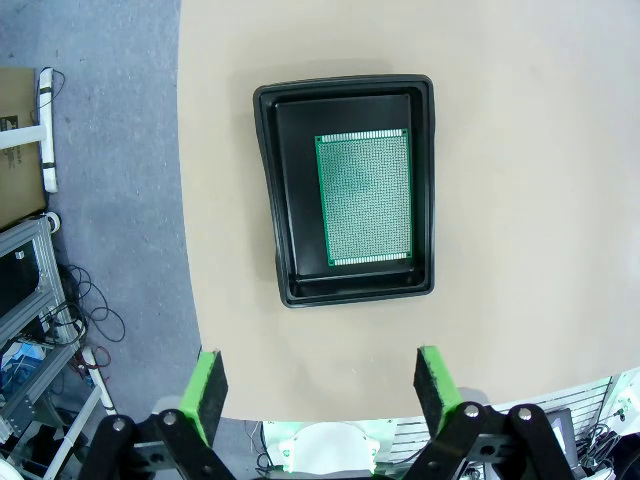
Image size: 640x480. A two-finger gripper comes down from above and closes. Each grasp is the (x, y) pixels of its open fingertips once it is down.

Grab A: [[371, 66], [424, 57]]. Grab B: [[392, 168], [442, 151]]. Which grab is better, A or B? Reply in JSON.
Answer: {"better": "B", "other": "finger_hits_object"}

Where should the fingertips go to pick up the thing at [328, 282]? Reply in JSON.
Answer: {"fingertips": [[399, 188], [436, 186]]}

